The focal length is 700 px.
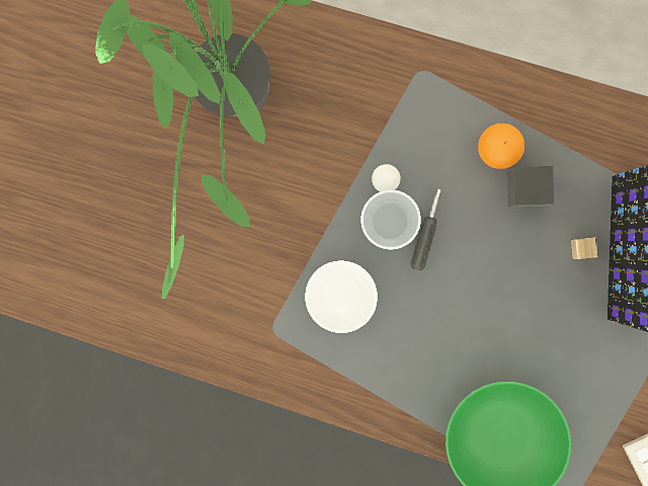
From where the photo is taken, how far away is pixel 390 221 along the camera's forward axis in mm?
997

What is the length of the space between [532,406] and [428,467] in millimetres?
786

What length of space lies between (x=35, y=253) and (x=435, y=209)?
59.1cm

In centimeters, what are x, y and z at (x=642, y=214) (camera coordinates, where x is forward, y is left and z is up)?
(85.8, -38.9, 3.5)

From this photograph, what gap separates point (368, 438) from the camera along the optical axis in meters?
1.702

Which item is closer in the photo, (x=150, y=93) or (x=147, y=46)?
(x=147, y=46)

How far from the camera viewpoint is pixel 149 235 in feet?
3.377

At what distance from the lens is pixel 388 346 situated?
1000mm

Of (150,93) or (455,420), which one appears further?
(150,93)

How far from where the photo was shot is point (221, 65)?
0.846 metres

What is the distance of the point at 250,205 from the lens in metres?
1.018

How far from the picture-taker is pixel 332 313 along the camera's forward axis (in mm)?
1000

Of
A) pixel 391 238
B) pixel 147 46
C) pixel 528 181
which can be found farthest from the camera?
pixel 391 238

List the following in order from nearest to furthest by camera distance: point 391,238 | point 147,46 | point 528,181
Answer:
point 147,46 < point 528,181 < point 391,238

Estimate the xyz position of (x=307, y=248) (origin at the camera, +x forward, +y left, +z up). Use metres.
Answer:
(1.011, 0.024, -0.008)

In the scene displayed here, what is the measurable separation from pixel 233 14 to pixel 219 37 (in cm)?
11.6

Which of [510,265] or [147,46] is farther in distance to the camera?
[510,265]

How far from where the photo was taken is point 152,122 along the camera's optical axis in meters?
1.030

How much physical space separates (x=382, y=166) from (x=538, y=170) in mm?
208

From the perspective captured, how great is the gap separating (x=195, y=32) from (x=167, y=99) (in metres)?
0.306

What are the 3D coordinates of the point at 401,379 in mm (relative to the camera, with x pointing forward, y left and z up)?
(999, -110, -194)

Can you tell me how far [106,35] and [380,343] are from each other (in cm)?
56.5

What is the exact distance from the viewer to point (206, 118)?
40.31 inches
